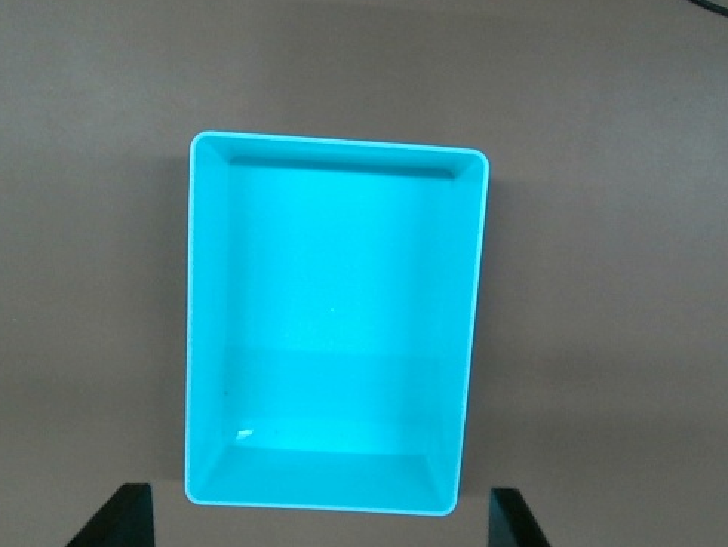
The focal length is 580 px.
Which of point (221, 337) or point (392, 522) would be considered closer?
point (221, 337)

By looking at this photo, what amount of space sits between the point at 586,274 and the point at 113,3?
0.51m

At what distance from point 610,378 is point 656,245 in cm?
13.9

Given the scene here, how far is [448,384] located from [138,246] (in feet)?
1.06

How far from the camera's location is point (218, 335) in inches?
21.15

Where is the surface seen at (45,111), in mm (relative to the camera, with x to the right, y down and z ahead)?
(-299, -151, 539)

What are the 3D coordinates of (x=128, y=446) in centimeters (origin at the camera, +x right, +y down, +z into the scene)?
(-23.9, 17.6, 57.4)

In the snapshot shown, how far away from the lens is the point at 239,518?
58.4 centimetres

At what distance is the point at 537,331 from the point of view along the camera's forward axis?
22.30 inches

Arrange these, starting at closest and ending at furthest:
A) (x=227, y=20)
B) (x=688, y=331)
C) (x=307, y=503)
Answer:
(x=307, y=503), (x=227, y=20), (x=688, y=331)

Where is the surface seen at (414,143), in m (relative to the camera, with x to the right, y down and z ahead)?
(0.048, -0.124, 0.549)

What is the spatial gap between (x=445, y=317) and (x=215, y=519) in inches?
12.46

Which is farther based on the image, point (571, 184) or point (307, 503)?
point (571, 184)

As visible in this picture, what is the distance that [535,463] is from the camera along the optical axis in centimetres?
58.1

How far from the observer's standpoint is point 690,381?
0.57 meters

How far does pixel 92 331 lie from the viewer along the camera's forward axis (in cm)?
56.1

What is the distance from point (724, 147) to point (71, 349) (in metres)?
0.66

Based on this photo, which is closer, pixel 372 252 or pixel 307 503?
pixel 307 503

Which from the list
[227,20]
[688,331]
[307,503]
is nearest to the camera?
[307,503]

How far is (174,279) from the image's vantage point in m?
0.56

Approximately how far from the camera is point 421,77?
1.770 ft

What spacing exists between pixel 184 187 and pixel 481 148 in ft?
0.93

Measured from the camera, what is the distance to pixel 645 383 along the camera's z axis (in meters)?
0.57
